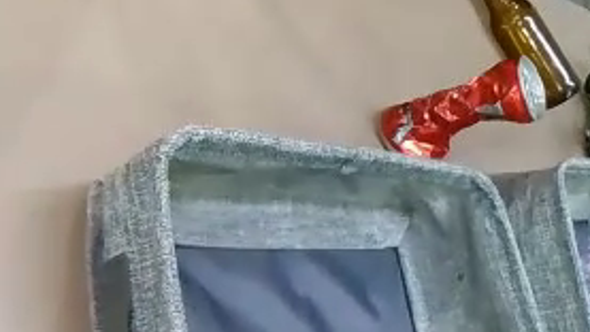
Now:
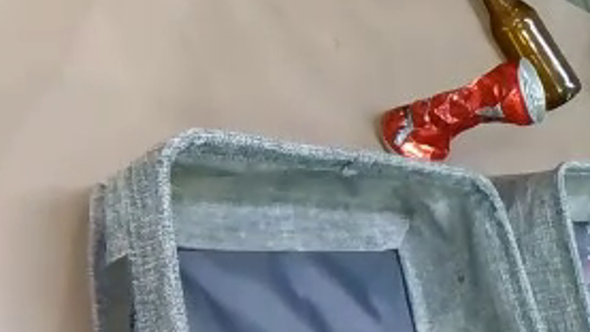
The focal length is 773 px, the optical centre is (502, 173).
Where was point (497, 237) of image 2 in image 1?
[497, 235]
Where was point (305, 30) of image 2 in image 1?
[305, 27]
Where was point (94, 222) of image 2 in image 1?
[92, 219]
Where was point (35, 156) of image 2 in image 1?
[32, 153]
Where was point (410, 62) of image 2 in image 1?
[409, 60]
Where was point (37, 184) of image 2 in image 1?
[34, 181]
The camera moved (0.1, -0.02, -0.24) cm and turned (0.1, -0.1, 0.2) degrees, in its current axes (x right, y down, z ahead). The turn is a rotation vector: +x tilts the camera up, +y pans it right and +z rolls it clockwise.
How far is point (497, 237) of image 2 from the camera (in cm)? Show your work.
Match in image 1: (497, 235)
Lens distortion: small
Without the rotation = (497, 235) rotated by (-0.1, 0.1, -0.2) degrees = (499, 236)
Disparity in x = 499 - 497 = 2 px, too small to triangulate
Depth by eye ~ 54.5 cm
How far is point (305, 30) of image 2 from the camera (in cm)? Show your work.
Match in image 1: (305, 27)
Lens distortion: too large to triangulate
Depth by eye ~ 57.8 cm
